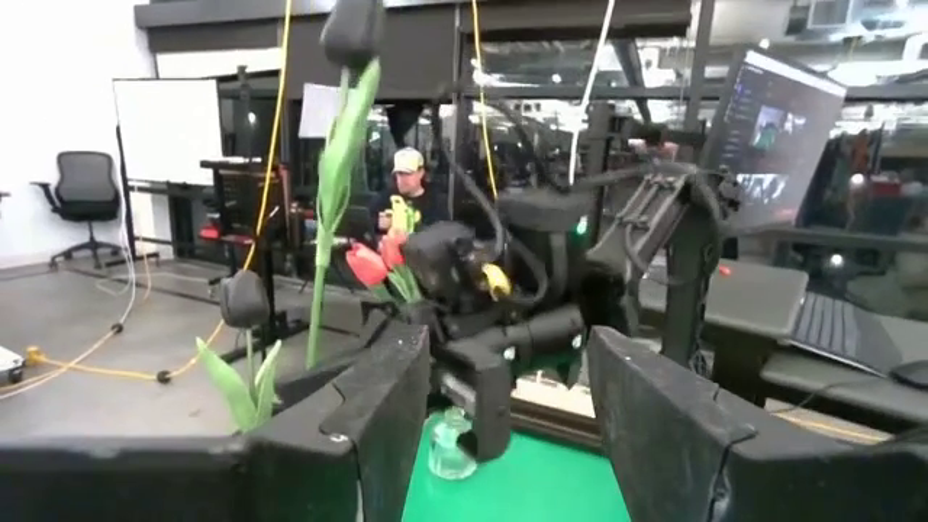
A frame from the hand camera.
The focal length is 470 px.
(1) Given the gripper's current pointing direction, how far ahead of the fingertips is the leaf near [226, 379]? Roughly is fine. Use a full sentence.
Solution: The gripper's remaining advance to be level with the leaf near [226, 379] is 20 cm.
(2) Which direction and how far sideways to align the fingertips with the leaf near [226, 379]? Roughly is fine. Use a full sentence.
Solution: Measured sideways from the fingers, the position of the leaf near [226, 379] is 19 cm to the left.
